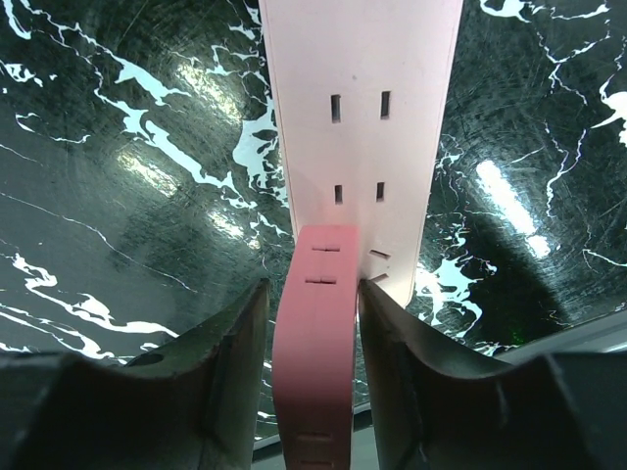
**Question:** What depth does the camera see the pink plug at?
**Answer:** 9.6cm

